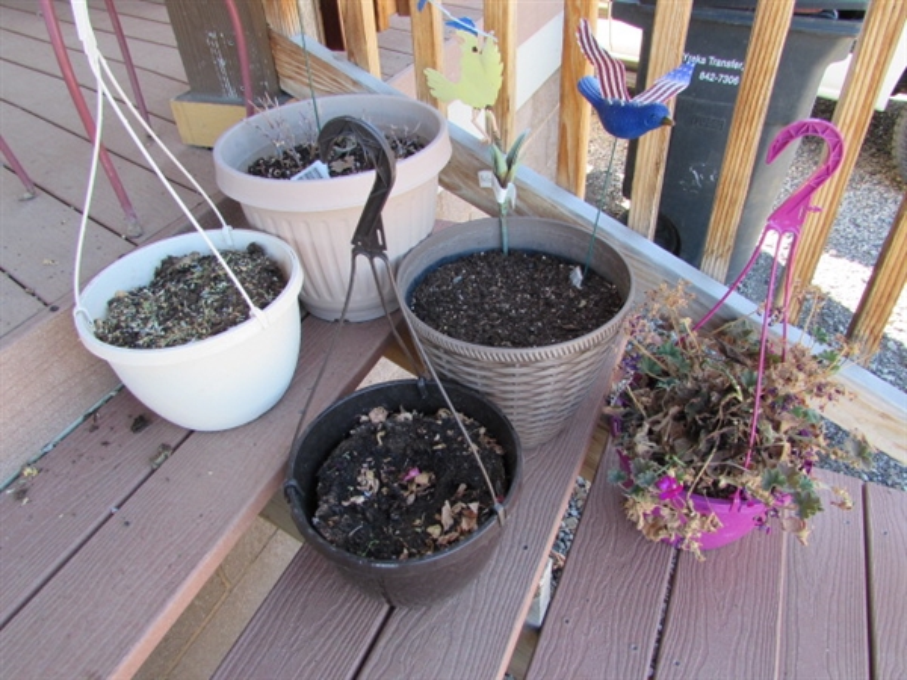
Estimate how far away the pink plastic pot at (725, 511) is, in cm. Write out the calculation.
Opposite edges: (617, 460), (764, 514)
Physical size: about 24.1 cm
Size in pixels = sqrt((764 - 617)^2 + (514 - 460)^2) = 157 px
Focal length: about 630 px
Depth = focal length * physical size / size in pixels = 630 * 24.1 / 157 = 96.7 cm
